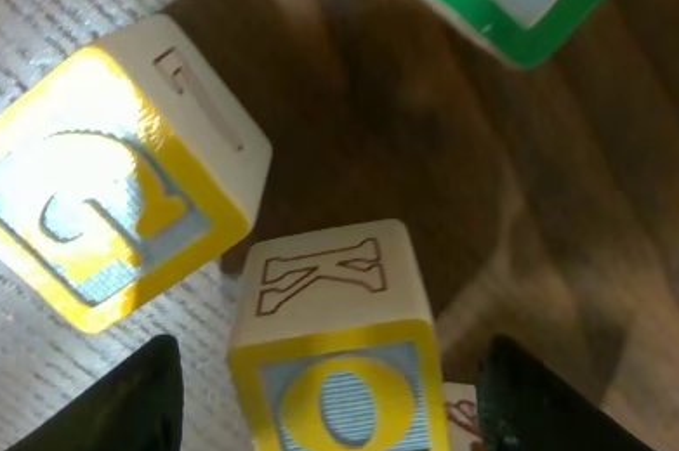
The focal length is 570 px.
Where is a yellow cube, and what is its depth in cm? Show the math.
Location: (103, 186)
Edge pixels: (36, 86), (190, 272)
Size in pixels = √((190 − 36)² + (272 − 86)²) = 241 px
Real size ≈ 2.9 cm
Distance from the camera = focal length × real size / size in pixels = 570 × 2.9 / 241 = 6.9 cm
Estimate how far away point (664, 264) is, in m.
0.109
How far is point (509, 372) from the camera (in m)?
0.081
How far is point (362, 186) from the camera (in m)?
0.102
